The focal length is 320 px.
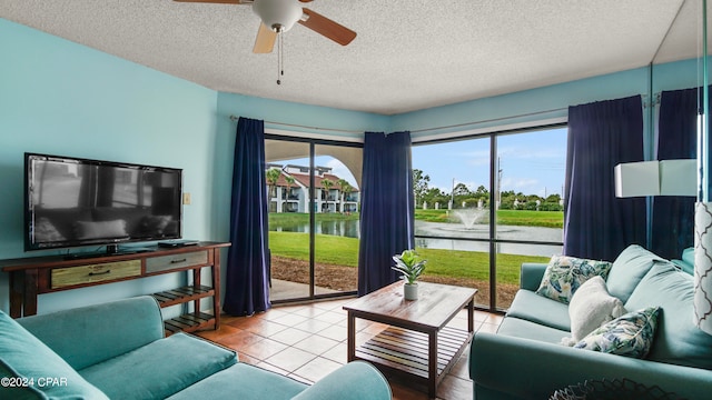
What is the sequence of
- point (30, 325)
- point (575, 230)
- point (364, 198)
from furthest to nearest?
point (364, 198), point (575, 230), point (30, 325)

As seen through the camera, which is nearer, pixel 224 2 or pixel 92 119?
pixel 224 2

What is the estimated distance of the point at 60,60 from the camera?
2.42 metres

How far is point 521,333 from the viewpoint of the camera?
1.89 metres

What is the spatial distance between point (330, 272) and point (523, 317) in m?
2.81

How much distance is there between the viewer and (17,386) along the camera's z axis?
645 millimetres

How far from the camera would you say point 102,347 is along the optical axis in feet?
5.10

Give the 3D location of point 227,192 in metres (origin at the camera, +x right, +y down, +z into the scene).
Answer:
(-1.46, -0.08, 3.62)

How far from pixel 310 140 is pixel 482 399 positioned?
3.32 m

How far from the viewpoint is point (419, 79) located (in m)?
3.18

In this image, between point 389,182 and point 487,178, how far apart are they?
119 cm

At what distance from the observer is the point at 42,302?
234cm

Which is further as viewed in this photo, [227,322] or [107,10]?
[227,322]

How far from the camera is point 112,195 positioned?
253 centimetres

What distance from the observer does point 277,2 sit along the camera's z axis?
1619mm

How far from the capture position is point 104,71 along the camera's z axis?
105 inches

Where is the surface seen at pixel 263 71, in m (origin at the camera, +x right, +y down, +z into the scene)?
(-0.88, -1.21, 3.01)

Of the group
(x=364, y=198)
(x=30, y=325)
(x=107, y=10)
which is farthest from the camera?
(x=364, y=198)

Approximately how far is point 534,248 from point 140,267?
377 cm

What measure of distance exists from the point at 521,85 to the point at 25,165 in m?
4.15

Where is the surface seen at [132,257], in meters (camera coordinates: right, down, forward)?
(-1.70, 0.44, 2.44)

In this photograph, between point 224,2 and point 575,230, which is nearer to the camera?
point 224,2

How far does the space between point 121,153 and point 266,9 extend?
203 centimetres
